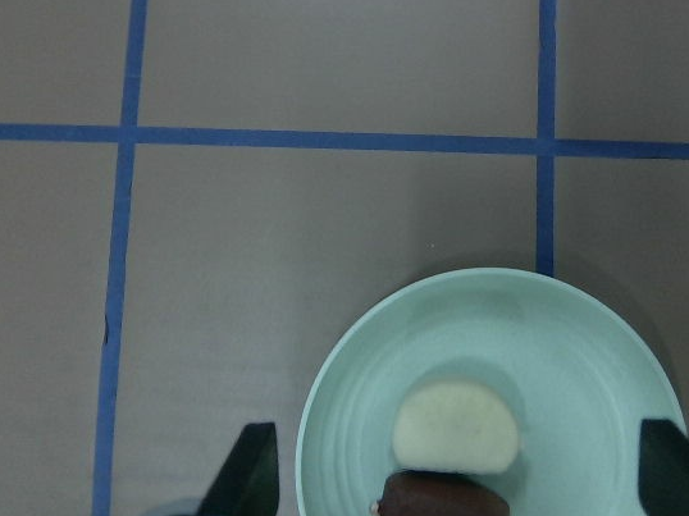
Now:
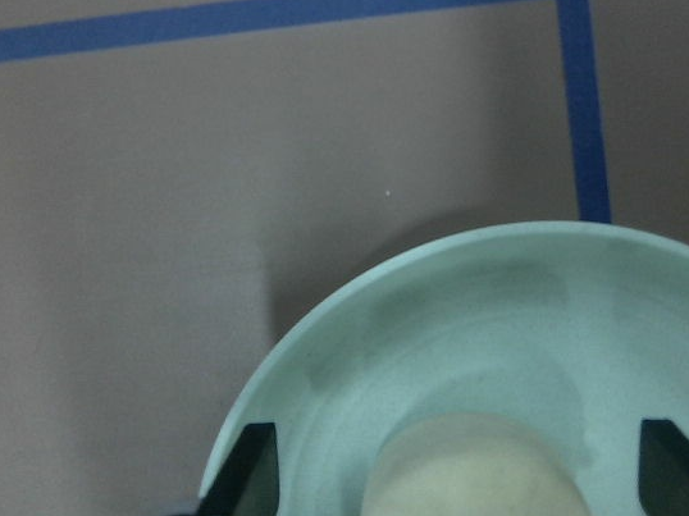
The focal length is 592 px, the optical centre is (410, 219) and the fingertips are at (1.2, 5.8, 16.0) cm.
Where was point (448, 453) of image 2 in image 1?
[446, 383]
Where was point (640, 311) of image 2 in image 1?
[562, 332]
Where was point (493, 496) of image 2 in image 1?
[467, 406]
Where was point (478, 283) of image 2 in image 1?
[475, 302]
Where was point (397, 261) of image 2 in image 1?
[432, 279]
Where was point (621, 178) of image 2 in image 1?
[561, 257]
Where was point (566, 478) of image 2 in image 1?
[508, 406]
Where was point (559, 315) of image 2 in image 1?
[517, 328]
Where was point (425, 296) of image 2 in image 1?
[445, 304]
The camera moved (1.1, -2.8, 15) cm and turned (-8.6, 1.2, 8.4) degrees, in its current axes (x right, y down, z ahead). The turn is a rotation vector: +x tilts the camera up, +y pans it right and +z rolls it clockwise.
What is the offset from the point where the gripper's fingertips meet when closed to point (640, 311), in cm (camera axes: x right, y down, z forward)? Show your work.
Same point in image 1: (562, 332)
Lens distortion: small
Corrected for the turn = (562, 332) rotated by (8.6, -1.2, -8.4) degrees = (555, 220)
Shift in y = 220 - 311 = -91 px
Pixels from centre = 220 - 219 = 1 px
Depth = (focal length * move down - pixels from centre * move ahead) / shift = (592 * (-2.8) - 1 * 15) / (-91) = (-1657.6 - 15) / (-91) = -1672.6 / (-91) = 18.4 cm
Right of the camera = (x - centre x) * depth / focal length = (640 - 410) * 18.4 / 592 = 7.1 cm
Down from the camera = (y - centre y) * depth / focal length = (311 - 219) * 18.4 / 592 = 2.9 cm
From the fingertips = (right, down, depth) - fingertips = (7.1, 2.9, 18.4) - (1.2, 5.8, 16.0) = (5.9, -2.9, 2.4) cm
Between the fingers? no
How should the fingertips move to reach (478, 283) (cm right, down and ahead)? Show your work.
Same point in image 1: (475, 302)
Lens distortion: small
Corrected for the turn = (475, 302) rotated by (8.6, -1.2, -8.4) degrees = (467, 203)
Shift in y = 203 - 283 = -80 px
Pixels from centre = 203 - 219 = -16 px
Depth = (focal length * move down - pixels from centre * move ahead) / shift = (592 * (-2.8) - (-16) * 15) / (-80) = (-1657.6 - (-240)) / (-80) = -1417.6 / (-80) = 17.7 cm
Right of the camera = (x - centre x) * depth / focal length = (478 - 410) * 17.7 / 592 = 2.0 cm
Down from the camera = (y - centre y) * depth / focal length = (283 - 219) * 17.7 / 592 = 1.9 cm
From the fingertips = (right, down, depth) - fingertips = (2.0, 1.9, 17.7) - (1.2, 5.8, 16.0) = (0.8, -3.9, 1.7) cm
Between the fingers? no
